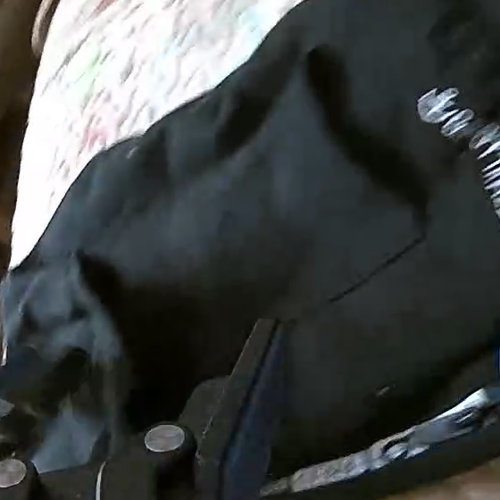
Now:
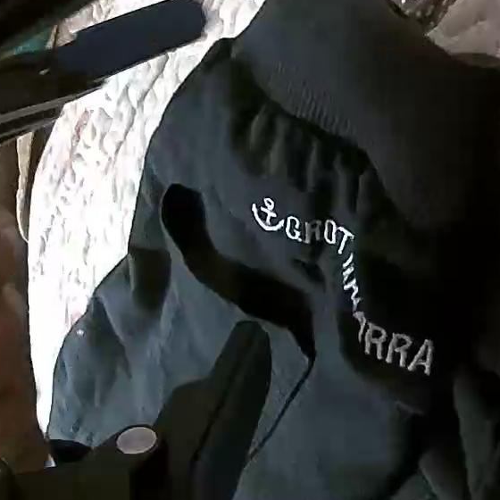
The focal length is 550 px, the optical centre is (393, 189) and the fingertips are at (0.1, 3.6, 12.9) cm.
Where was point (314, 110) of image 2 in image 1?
out of view
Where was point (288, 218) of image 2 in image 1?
[457, 116]
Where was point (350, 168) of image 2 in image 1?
out of view
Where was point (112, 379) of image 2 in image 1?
[145, 206]
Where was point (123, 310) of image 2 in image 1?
[193, 143]
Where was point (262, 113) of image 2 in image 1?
[474, 23]
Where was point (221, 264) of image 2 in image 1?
[356, 131]
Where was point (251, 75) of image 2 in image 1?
out of view
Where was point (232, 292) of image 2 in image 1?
[363, 162]
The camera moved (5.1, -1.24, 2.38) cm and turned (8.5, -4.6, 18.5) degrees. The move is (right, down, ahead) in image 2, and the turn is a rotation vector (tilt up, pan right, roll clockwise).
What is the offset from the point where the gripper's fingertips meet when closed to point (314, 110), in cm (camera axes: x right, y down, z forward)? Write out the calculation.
In image 1: out of view, so can't triangulate
Depth by eye ≈ 11.7 cm
Right of the camera = (x - centre x) · depth / focal length = (314 - 393) · 11.7 / 550 = -1.7 cm
Down from the camera = (y - centre y) · depth / focal length = (110 - 189) · 11.7 / 550 = -1.7 cm
From the fingertips = (right, down, depth) - fingertips = (-1.7, -1.7, 11.7) - (0.1, 3.6, 12.9) = (-1.8, -5.3, -1.2) cm
Between the fingers? no
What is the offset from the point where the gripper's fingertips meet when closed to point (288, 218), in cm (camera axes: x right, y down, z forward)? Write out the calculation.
In image 1: (457, 116)
Lens distortion: small
With the camera's turn undone = (457, 116) rotated by (-8.5, 4.6, -18.5) degrees = (487, 173)
Disparity in x = 487 - 288 = 199 px
Pixels from centre = 487 - 393 = 94 px
Depth = (focal length · move right - pixels from centre · move ahead) / disparity = (550 · 5.1 - 94 · 2.38) / 199 = (2805 - 223.72) / 199 = 2581.28 / 199 = 13.0 cm
Right of the camera = (x - centre x) · depth / focal length = (288 - 393) · 13.0 / 550 = -2.5 cm
Down from the camera = (y - centre y) · depth / focal length = (218 - 189) · 13.0 / 550 = 0.7 cm
From the fingertips = (right, down, depth) - fingertips = (-2.5, 0.7, 13.0) - (0.1, 3.6, 12.9) = (-2.6, -2.9, 0.1) cm
Between the fingers? no
